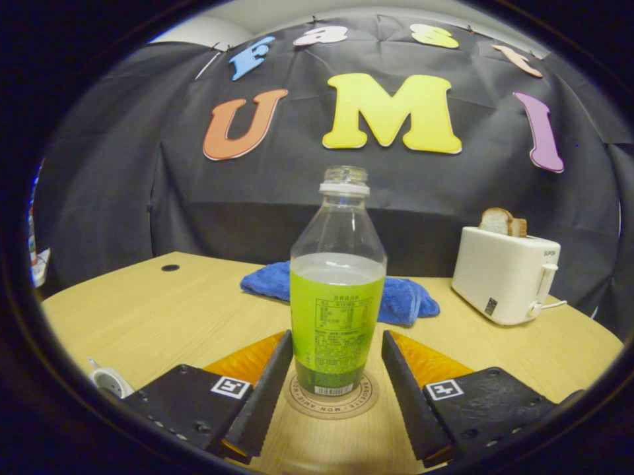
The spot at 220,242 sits 24 inches from the camera.
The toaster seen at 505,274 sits 9 inches from the camera.
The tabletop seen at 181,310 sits 11 inches from the camera.
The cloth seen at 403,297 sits 12 inches from the camera.
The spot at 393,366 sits 4 inches from the camera.
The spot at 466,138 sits 14 inches from the camera.
